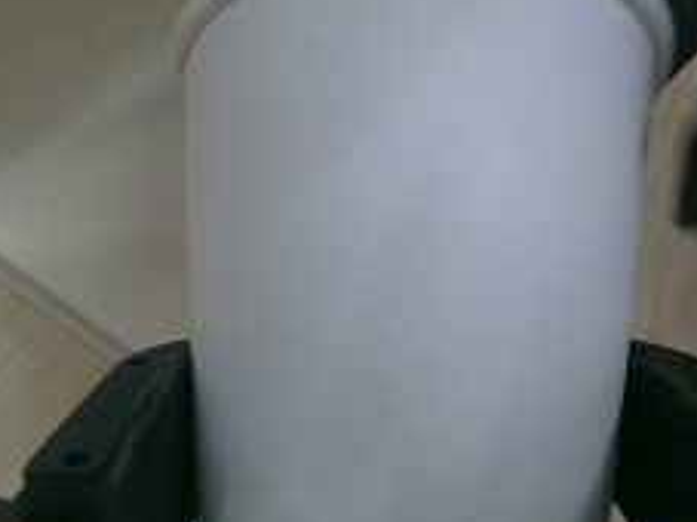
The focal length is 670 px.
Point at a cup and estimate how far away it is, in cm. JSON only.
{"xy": [412, 357], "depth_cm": 6.7}
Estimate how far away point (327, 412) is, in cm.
6.8
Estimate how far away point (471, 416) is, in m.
0.068
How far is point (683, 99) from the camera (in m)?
0.248
